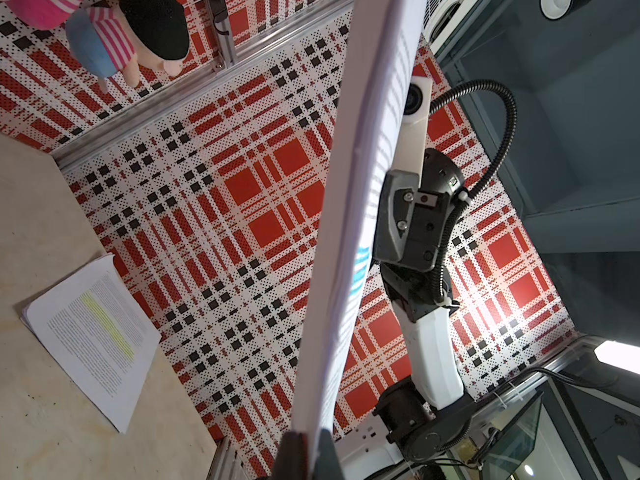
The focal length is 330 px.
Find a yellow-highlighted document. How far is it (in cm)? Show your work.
Location: (98, 336)
Opposite edges: (62, 280), (141, 392)
Span in the image = sqrt((141 - 62)^2 + (392 - 280)^2) = 137 px
Physical span: about 22.0 cm
Distance = focal length * physical span / span in the image = 330 * 22.0 / 137 = 53.0 cm
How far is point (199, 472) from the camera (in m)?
0.63
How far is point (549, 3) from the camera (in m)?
1.60
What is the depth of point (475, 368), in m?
0.86
